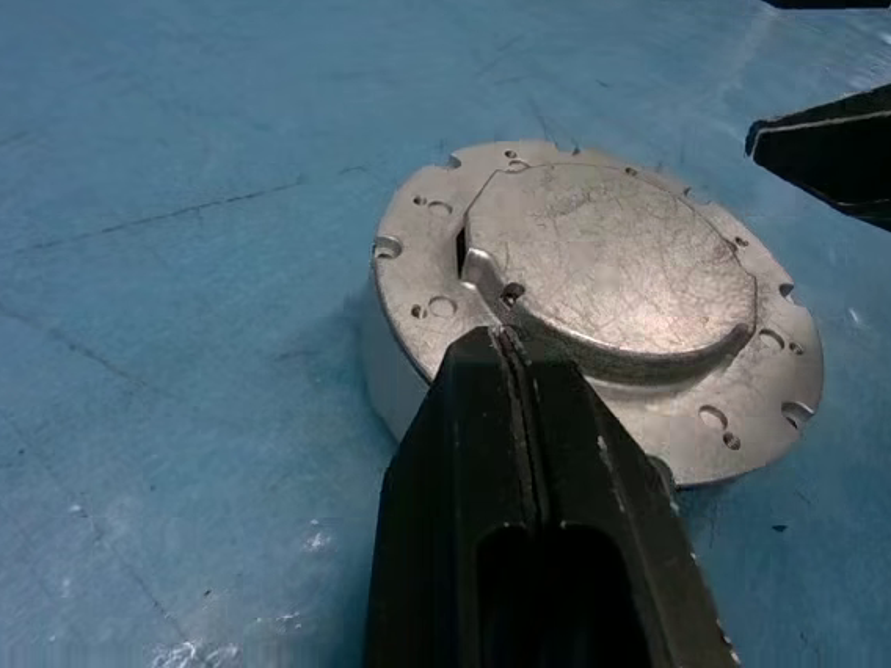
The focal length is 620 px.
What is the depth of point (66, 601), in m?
0.10
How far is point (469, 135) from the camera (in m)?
0.23
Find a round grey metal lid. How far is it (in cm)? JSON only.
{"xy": [581, 248], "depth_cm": 12.4}
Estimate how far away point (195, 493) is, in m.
0.12
